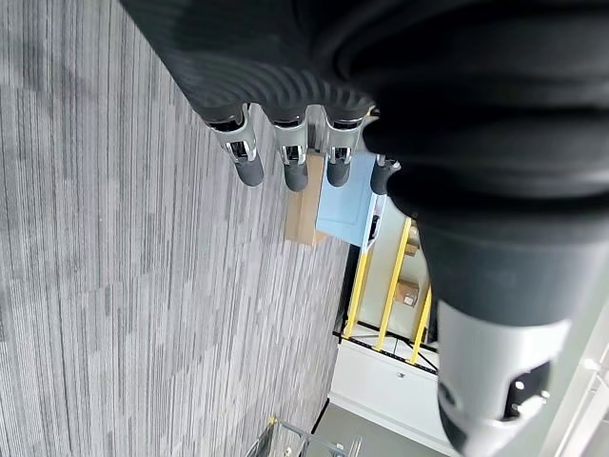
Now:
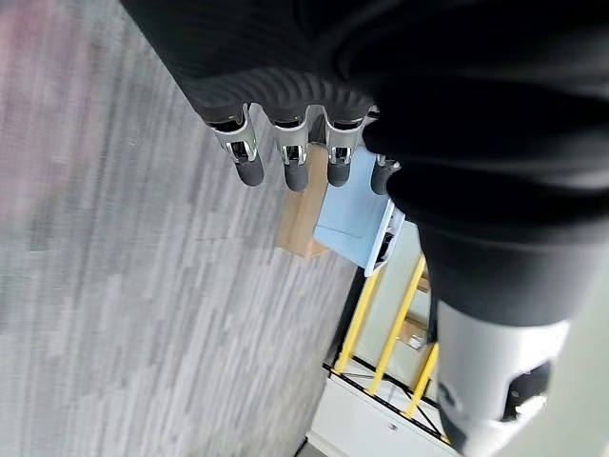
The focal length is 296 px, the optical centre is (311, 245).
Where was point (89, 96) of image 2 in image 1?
[165, 165]
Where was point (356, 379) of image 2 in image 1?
[363, 339]
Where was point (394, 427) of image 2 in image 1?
[402, 375]
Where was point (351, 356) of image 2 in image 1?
[356, 322]
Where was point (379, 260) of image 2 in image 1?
[370, 238]
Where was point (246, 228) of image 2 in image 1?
[263, 229]
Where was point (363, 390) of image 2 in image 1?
[370, 348]
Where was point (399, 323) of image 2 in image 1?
[393, 287]
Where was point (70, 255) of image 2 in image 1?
[164, 273]
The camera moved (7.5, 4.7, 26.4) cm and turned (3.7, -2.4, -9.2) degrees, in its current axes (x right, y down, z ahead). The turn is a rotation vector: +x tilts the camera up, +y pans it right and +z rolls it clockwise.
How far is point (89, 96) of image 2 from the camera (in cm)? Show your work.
Same point in image 1: (165, 165)
Lens distortion: small
Without the rotation = (165, 165) rotated by (-3.7, 2.4, 9.2) degrees = (195, 166)
Shift in x = 195 - 89 = 106 px
Pixels from centre = 195 - 311 = -116 px
Depth = (focal length · move right - pixels from centre · move ahead) / shift = (296 · 7.5 - (-116) · 26.4) / 106 = (2220 - (-3062.4)) / 106 = 5282.4 / 106 = 49.8 cm
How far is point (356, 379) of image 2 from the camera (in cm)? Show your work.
Same point in image 1: (363, 339)
Lens distortion: small
Without the rotation = (363, 339) rotated by (-3.7, 2.4, 9.2) degrees = (359, 370)
Shift in y = 370 - 379 = -9 px, too small to triangulate
Depth ≈ 258.3 cm
